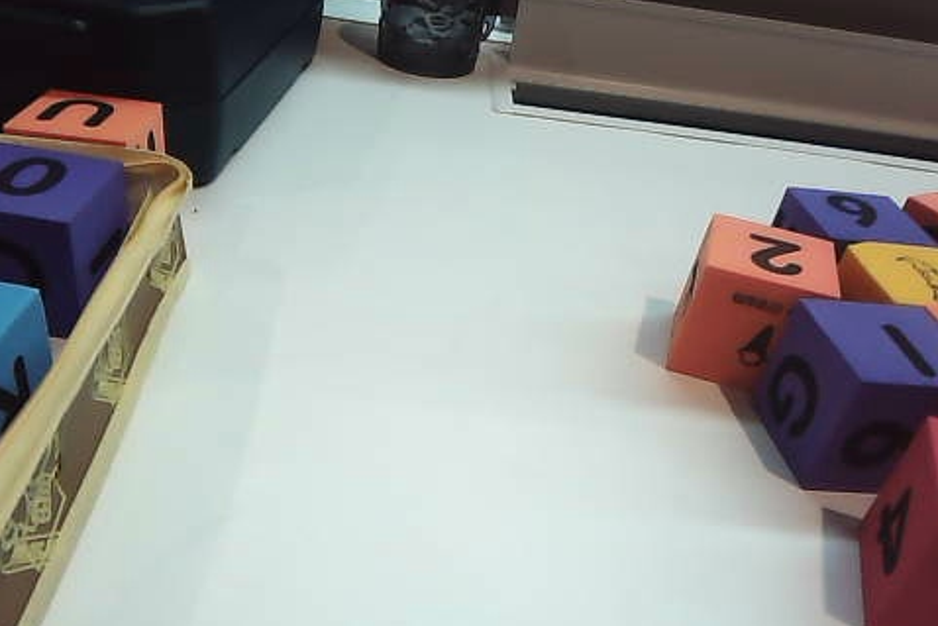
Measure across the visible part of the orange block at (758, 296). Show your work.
Real size ≈ 6.6 cm
Opposite edges: (737, 385), (775, 231)
Size in the image = √((775 − 737)² + (385 − 231)²) = 159 px
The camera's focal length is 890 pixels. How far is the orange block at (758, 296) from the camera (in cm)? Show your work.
Depth = focal length × real size ÷ size in the image = 890 × 6.6 ÷ 159 = 36.9 cm
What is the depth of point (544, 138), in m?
0.569
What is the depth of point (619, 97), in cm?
64.7
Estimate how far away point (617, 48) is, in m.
0.657
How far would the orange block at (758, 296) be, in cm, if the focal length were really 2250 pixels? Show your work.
Depth = focal length × real size ÷ size in the image = 2250 × 6.6 ÷ 159 = 93.4 cm
